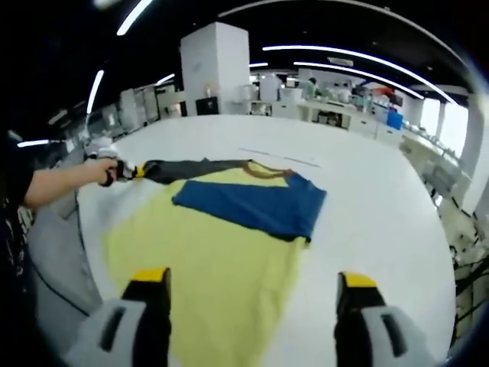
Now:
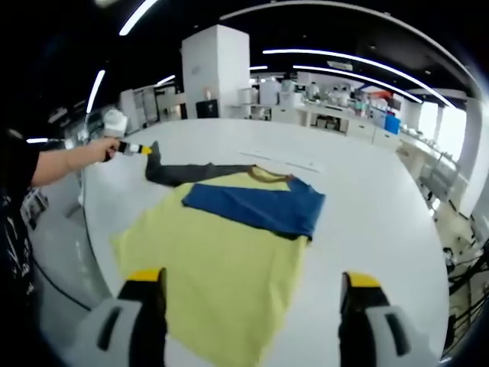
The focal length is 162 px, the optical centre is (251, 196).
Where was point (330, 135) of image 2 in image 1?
[331, 131]
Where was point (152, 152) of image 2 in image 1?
moved
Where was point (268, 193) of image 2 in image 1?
[264, 190]
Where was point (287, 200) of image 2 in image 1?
[285, 197]
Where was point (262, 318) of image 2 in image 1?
[252, 328]
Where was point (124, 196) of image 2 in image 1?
[119, 195]
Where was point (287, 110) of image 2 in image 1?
[288, 106]
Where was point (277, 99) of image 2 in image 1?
[278, 95]
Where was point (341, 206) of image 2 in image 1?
[343, 203]
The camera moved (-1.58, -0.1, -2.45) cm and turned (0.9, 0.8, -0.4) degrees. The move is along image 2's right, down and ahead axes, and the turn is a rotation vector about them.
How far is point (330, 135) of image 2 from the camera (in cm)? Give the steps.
Match in image 1: (331, 131)
Lens distortion: too large to triangulate
Depth ≈ 78.5 cm
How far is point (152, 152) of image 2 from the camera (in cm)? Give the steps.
Match in image 1: it moved, so can't triangulate
Depth ≈ 43.1 cm
